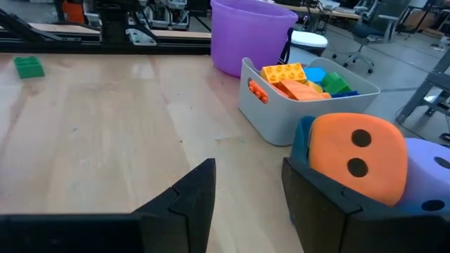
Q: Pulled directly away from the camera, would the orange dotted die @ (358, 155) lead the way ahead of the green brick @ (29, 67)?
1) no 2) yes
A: 1)
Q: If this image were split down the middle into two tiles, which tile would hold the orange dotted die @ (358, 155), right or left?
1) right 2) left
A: 1)
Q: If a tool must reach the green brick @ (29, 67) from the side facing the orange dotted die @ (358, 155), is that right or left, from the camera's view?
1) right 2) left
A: 1)
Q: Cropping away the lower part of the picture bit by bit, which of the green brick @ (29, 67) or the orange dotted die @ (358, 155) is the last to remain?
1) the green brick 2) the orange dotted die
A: 1)
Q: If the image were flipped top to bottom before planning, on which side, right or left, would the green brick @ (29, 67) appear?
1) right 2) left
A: 2)
